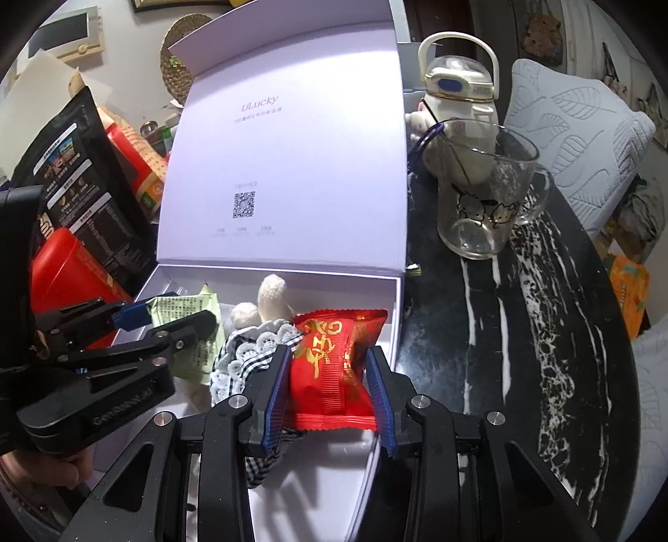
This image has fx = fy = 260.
Of the dark marbled tabletop at <543, 317> and the red packet at <334, 367>, the one with the larger depth is the dark marbled tabletop.
The distance separating the white bottle at <459, 88> and the red packet at <334, 367> is roughly 275 mm.
The picture puts the white bottle at <459, 88> at a depth of 176 mm.
